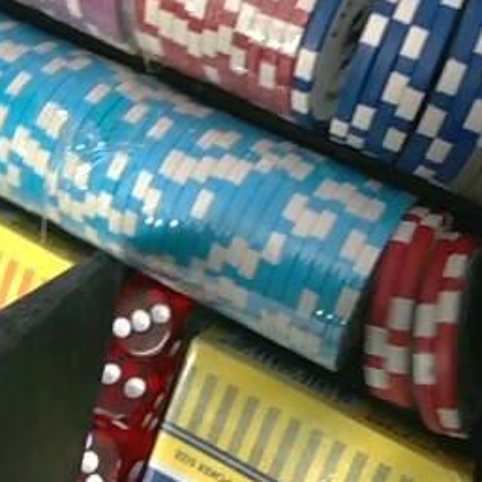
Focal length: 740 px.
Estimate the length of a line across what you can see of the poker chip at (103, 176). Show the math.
Actual size ≈ 3.7 cm
Opposite edges: (77, 235), (148, 78)
Size in pixels = √((148 − 77)² + (235 − 78)²) = 172 px
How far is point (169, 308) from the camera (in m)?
0.171
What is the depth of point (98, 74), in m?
0.159
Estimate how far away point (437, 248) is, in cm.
13.7
